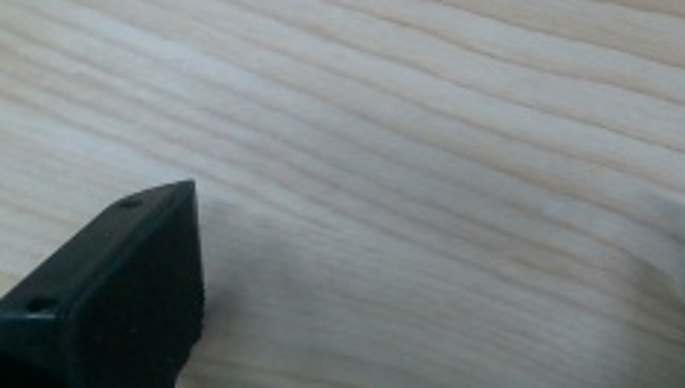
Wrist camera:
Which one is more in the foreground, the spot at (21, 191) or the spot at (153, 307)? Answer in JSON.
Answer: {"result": "spot at (153, 307)"}
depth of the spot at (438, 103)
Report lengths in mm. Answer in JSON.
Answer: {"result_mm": 121}
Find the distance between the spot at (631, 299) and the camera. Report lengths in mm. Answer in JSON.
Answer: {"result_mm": 103}
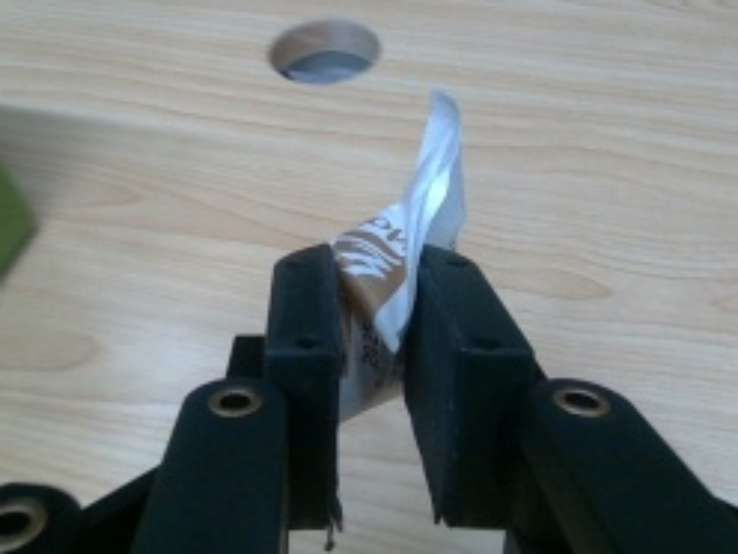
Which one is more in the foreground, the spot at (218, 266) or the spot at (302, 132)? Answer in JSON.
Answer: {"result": "spot at (218, 266)"}
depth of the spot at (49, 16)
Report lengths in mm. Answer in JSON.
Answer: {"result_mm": 313}
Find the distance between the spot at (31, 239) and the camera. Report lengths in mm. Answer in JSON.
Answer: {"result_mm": 220}
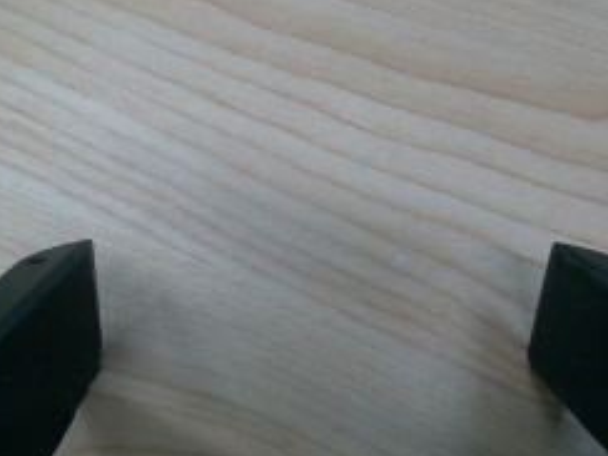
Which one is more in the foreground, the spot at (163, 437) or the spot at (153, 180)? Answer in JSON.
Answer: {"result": "spot at (163, 437)"}
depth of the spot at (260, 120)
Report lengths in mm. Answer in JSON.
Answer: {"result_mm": 128}
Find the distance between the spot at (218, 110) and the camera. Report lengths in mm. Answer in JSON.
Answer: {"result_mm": 129}
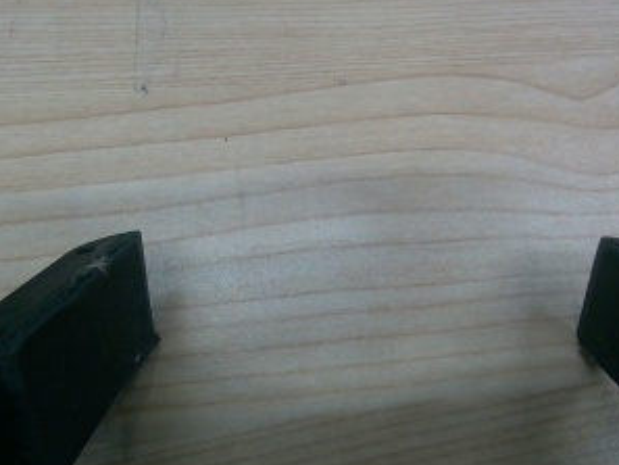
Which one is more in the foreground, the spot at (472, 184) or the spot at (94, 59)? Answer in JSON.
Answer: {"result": "spot at (472, 184)"}
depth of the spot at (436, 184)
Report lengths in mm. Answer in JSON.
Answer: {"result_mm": 114}
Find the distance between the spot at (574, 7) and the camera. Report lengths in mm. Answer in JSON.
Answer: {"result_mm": 139}
